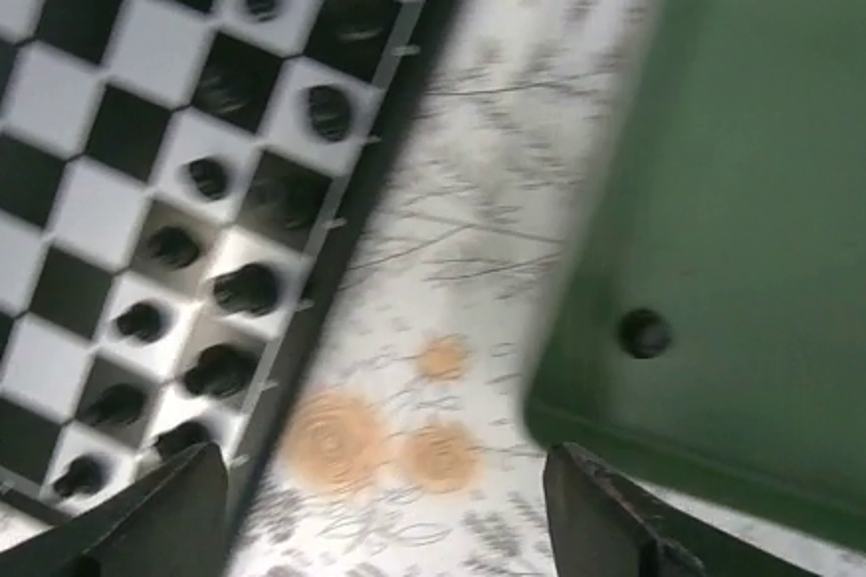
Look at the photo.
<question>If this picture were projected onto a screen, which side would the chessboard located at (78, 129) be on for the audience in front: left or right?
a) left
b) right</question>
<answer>a)</answer>
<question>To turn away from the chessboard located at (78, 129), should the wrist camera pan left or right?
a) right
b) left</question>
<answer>a)</answer>
